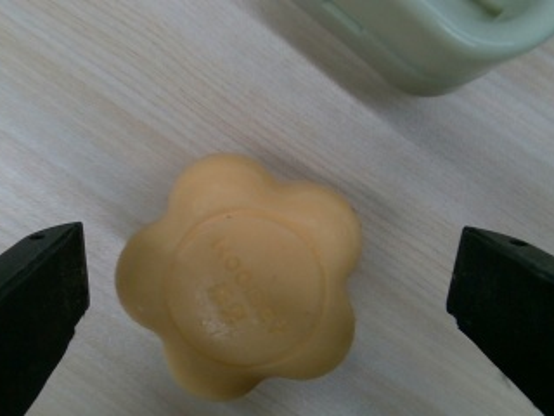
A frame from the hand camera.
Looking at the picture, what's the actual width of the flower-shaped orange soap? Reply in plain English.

The flower-shaped orange soap: about 5.9 cm.

